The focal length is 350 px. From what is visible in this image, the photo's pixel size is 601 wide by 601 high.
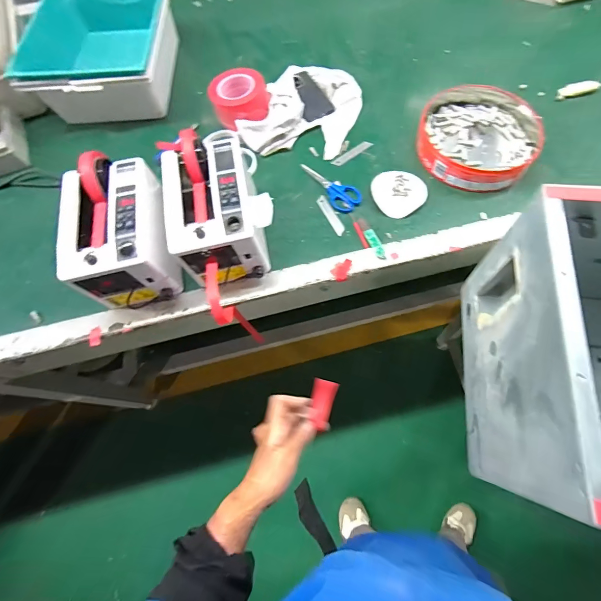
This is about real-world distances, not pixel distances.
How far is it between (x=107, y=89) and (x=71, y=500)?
51.89 inches

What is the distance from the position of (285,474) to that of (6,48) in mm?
1074

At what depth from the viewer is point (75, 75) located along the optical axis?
2.429 feet

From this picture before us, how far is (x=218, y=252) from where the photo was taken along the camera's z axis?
607 mm

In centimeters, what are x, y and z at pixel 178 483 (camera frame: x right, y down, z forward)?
(-43.7, 66.9, 145.2)

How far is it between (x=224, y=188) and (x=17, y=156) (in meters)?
0.559

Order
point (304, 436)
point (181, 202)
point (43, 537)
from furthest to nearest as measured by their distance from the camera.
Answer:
point (43, 537) → point (181, 202) → point (304, 436)

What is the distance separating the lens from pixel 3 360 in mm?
692

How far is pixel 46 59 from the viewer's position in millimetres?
850

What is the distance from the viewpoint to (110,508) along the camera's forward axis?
139.3cm

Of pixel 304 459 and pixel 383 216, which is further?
pixel 304 459

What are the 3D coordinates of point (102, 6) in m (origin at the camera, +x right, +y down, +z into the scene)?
(-0.483, -0.731, 0.875)

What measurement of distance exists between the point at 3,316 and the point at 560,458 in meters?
0.906

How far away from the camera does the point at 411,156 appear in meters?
0.731

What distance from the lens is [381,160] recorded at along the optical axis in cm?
73.9

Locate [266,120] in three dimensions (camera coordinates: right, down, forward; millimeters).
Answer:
(-70, -407, 775)

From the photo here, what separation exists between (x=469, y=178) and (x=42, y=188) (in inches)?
37.81

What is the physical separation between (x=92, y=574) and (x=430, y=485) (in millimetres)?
1142

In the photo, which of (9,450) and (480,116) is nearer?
(480,116)

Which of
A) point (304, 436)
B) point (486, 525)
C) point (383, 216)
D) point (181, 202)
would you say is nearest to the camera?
point (304, 436)

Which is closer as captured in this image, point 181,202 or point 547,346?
point 547,346

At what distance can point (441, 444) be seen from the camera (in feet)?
3.836

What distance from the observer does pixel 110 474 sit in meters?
1.402
